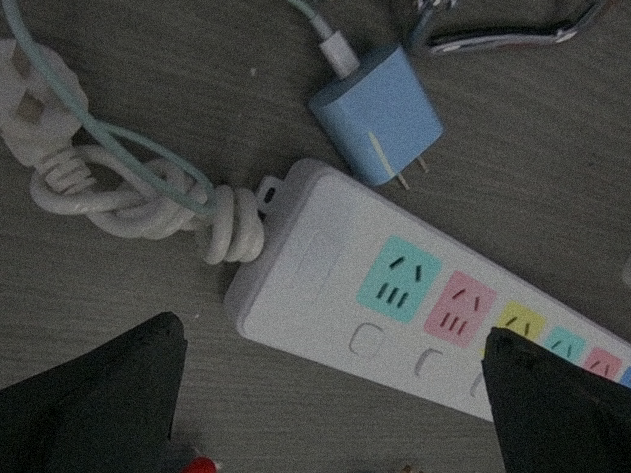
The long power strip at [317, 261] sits 72 millimeters from the gripper's fingertips.
